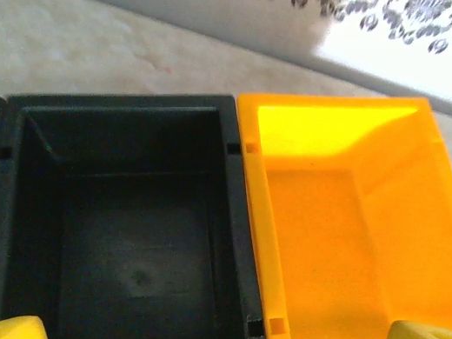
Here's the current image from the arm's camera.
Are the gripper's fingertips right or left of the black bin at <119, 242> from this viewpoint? right
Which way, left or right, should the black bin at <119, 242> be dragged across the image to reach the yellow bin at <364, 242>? right
